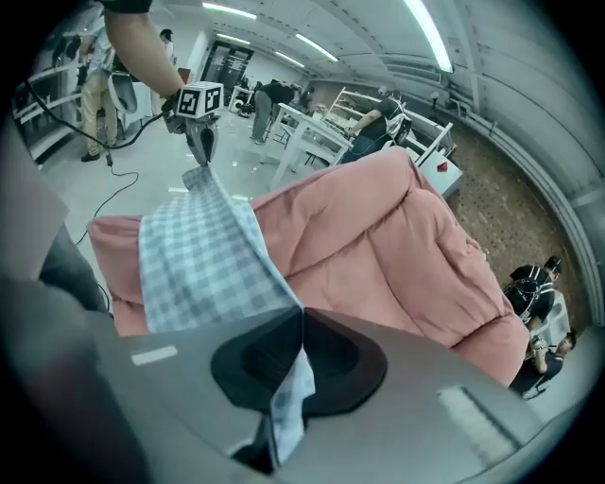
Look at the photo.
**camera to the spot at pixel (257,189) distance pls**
About 1.36 meters.

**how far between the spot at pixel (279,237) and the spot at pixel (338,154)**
I get 1.37 meters.

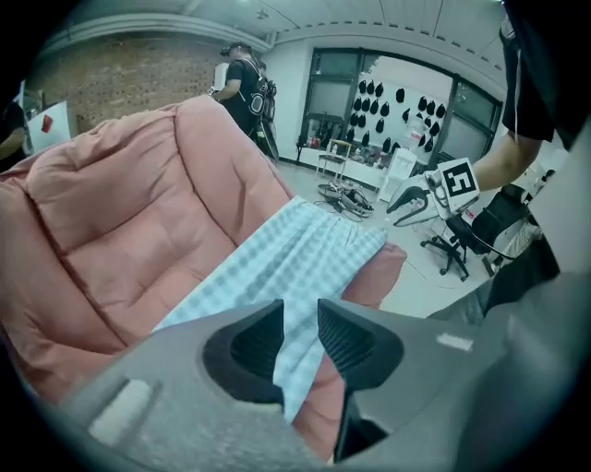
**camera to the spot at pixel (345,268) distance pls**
About 0.23 meters.

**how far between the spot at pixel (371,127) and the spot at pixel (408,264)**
I get 2.40 meters.

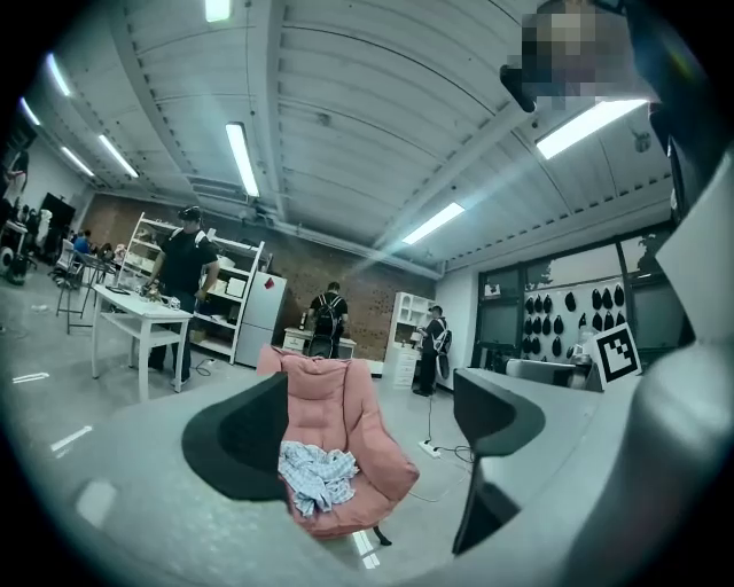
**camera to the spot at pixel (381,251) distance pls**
About 3.72 meters.

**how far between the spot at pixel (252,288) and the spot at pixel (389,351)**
I get 2.78 meters.

